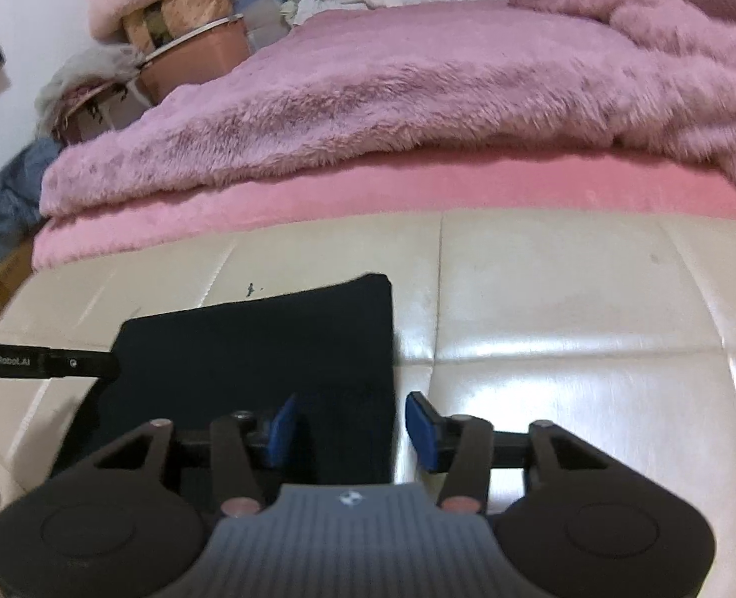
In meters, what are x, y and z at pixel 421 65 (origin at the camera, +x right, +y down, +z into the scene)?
(0.056, -0.235, 0.321)

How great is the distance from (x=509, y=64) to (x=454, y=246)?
0.21 metres

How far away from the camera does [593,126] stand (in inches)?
11.26

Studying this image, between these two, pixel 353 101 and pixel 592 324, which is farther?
pixel 353 101

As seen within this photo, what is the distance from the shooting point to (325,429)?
165mm

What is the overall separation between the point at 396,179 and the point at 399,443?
25.2 cm

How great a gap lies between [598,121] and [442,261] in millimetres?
226

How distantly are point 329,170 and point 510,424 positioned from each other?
0.30 m

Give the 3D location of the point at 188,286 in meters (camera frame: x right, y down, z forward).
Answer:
(-0.168, -0.013, 0.323)

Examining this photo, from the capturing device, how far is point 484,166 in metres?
0.32

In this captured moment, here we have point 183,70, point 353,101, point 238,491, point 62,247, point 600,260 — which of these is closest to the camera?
point 238,491

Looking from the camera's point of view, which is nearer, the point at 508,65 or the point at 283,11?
the point at 508,65

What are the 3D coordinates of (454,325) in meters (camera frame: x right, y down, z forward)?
(0.052, 0.015, 0.222)

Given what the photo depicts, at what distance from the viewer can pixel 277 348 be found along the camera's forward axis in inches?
7.84

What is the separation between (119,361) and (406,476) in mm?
209

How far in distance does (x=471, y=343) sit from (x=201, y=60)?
6.150 ft

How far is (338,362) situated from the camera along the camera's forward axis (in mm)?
185

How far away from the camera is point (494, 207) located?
0.30 m

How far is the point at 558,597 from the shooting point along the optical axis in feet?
0.11

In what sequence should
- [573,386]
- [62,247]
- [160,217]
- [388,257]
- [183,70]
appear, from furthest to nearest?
[183,70]
[62,247]
[160,217]
[388,257]
[573,386]

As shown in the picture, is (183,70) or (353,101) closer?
(353,101)

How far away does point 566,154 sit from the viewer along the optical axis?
1.024ft

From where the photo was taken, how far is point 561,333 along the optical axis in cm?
19.8
